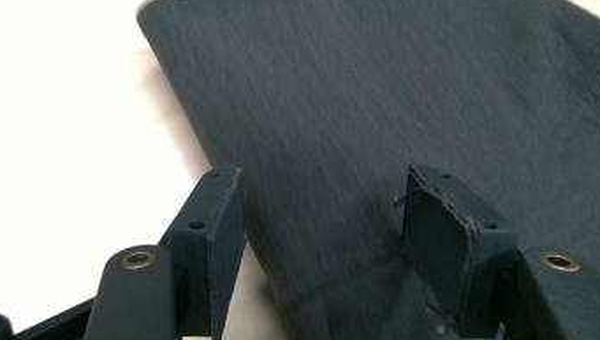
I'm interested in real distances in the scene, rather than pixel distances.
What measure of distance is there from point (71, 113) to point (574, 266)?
0.542 feet

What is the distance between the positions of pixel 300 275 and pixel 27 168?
104 mm

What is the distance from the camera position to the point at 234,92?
155 mm

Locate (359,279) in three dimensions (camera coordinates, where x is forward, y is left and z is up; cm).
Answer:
(11.8, -1.8, -3.4)

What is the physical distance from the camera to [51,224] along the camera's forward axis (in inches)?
4.92

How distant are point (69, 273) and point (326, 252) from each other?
0.081 metres

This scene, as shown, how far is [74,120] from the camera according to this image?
0.482ft

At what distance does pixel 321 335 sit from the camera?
4.18 inches

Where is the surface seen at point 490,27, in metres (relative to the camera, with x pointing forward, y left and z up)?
(0.202, -0.099, 0.075)

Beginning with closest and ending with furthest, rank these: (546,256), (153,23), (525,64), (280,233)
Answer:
(546,256) < (280,233) < (153,23) < (525,64)

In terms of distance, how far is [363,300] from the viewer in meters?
0.114

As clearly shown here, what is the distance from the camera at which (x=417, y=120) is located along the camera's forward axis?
17.5 centimetres

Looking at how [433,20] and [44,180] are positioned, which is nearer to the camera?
[44,180]

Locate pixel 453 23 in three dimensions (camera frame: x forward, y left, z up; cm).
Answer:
(20.1, -8.0, 7.6)

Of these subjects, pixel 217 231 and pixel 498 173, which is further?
pixel 498 173

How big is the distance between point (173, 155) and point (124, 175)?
0.019 m

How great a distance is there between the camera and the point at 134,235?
0.419 feet

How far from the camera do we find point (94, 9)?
0.590 ft

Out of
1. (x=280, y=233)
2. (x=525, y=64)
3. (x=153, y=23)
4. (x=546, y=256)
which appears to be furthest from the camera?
(x=525, y=64)

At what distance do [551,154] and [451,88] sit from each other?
2.13 inches

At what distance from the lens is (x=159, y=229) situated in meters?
0.130

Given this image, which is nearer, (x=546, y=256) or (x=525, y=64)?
(x=546, y=256)

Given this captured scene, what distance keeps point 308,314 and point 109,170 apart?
8.8 cm
